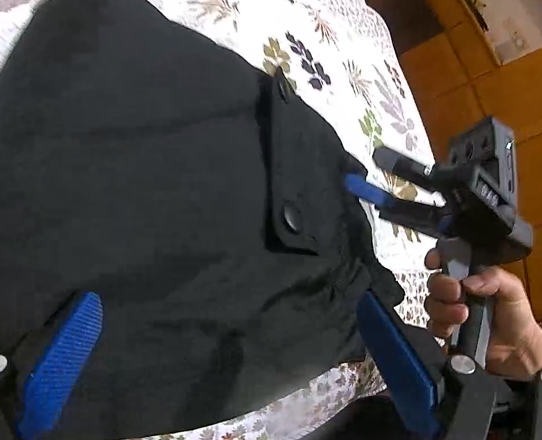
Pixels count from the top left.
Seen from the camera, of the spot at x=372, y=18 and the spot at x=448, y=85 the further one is the spot at x=448, y=85.
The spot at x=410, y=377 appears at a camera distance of 8.3cm.
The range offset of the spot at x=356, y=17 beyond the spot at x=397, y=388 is 57.3cm.
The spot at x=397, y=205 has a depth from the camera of 31.9cm.
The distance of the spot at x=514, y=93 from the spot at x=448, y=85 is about 35.3cm.
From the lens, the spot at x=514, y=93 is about 125.2cm away.
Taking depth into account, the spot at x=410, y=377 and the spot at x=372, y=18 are 89.9cm apart.
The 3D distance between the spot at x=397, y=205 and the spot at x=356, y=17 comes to 55.1cm.
